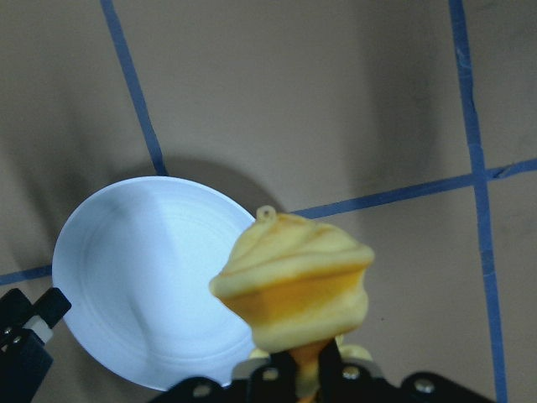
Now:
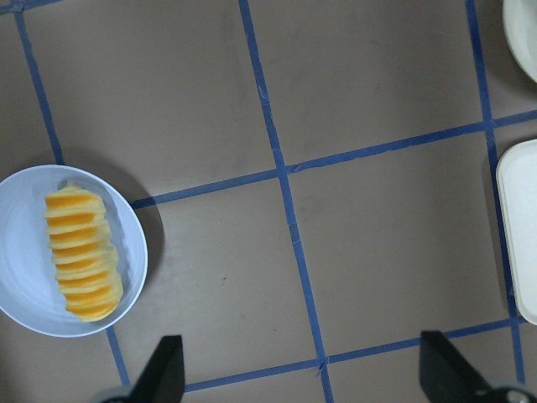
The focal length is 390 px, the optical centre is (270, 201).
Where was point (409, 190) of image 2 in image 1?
out of view
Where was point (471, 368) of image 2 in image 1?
on the gripper
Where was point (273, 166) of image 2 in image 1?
[468, 170]
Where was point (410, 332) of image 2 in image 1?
out of view
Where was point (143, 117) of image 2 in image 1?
[279, 101]
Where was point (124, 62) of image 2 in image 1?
[252, 17]
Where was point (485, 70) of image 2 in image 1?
out of view
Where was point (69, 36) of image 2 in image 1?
out of view
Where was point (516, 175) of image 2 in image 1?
out of view
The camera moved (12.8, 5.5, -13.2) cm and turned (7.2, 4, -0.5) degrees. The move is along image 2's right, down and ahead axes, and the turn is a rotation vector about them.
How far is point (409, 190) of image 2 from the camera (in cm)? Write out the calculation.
Match in image 1: out of view, so can't triangulate
Estimated depth ≈ 44.8 cm
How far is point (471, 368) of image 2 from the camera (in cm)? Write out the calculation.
Match in image 1: it moves with the camera, so can't triangulate
Estimated depth ≈ 11.7 cm
